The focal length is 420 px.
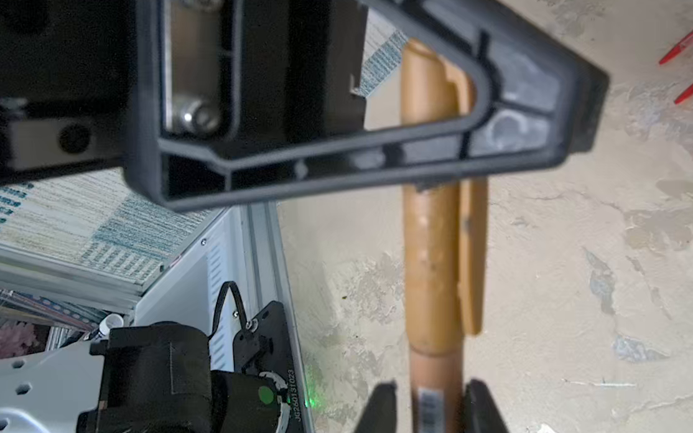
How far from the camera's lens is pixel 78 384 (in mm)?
309

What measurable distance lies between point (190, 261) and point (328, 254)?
27.8 cm

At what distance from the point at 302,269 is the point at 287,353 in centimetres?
7.9

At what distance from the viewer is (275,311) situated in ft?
1.508

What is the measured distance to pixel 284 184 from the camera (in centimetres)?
8.4

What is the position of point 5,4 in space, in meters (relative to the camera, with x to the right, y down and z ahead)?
(-0.055, -0.033, 0.079)

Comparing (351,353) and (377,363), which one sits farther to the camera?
(351,353)

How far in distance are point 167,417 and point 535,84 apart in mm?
314

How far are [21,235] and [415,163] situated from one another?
0.680m

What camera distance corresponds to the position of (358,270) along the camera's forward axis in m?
0.408

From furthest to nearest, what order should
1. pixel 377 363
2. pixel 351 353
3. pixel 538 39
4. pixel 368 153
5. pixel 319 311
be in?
pixel 319 311 > pixel 351 353 > pixel 377 363 > pixel 368 153 > pixel 538 39

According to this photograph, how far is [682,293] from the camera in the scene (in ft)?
0.694

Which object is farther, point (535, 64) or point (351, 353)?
point (351, 353)

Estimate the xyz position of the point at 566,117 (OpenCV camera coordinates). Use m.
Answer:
(0.032, -0.013, 0.056)

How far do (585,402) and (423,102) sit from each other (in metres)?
0.240

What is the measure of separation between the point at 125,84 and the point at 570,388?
0.862ft

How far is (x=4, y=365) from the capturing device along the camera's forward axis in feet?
1.026

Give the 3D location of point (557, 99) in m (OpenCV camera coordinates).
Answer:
(0.031, -0.016, 0.056)

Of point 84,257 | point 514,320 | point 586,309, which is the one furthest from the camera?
point 84,257

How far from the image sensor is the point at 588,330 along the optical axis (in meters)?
0.244

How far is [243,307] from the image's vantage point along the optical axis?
51.8 cm

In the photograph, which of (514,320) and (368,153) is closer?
(368,153)

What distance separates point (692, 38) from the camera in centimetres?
24.3
